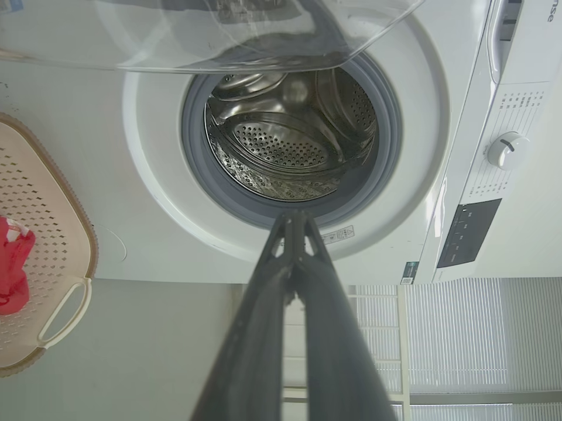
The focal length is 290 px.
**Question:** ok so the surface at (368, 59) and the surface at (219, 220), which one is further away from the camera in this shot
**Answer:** surface at (219, 220)

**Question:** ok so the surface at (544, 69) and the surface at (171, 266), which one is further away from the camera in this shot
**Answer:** surface at (171, 266)

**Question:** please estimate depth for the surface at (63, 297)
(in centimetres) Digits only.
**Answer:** 47.7

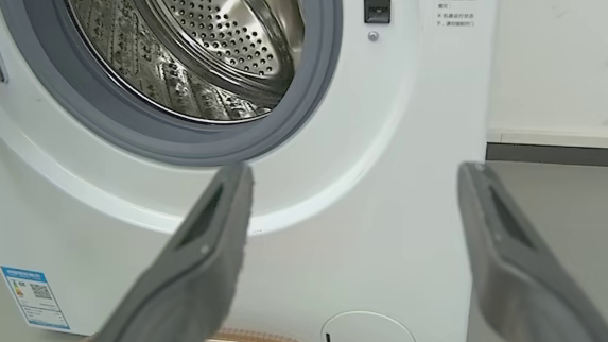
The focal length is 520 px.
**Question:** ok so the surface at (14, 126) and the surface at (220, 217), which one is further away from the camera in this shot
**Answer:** surface at (14, 126)

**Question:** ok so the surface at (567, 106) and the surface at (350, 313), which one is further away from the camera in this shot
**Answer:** surface at (567, 106)

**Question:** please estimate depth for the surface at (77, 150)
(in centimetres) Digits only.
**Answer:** 61.2

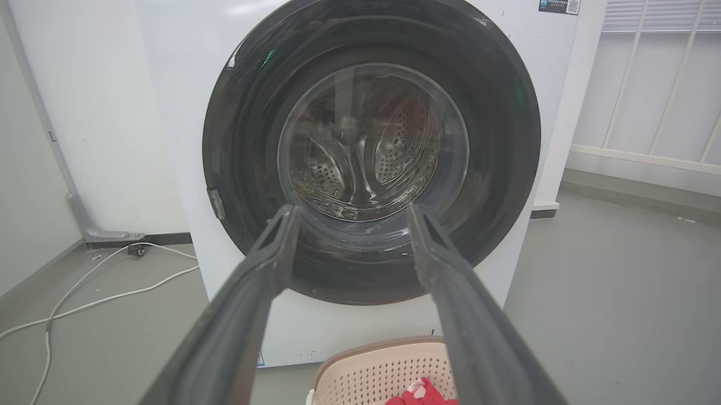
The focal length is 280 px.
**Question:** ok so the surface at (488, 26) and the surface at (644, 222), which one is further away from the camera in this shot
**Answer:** surface at (644, 222)

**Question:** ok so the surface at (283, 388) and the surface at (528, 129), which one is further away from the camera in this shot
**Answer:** surface at (283, 388)

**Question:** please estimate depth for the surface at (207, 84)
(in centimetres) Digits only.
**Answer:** 37.1

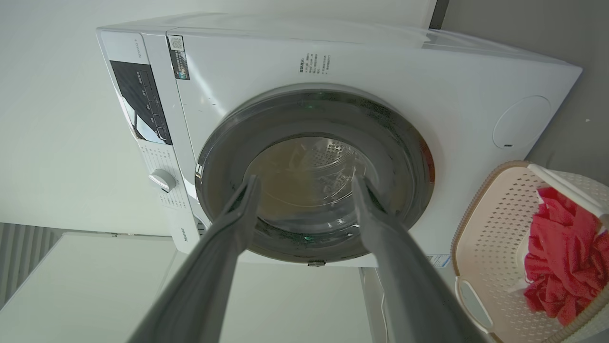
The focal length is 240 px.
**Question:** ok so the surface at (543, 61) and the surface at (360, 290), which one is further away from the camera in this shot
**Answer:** surface at (360, 290)

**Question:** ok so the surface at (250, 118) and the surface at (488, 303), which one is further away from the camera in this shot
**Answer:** surface at (488, 303)

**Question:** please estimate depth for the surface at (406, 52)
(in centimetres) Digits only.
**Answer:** 37.0

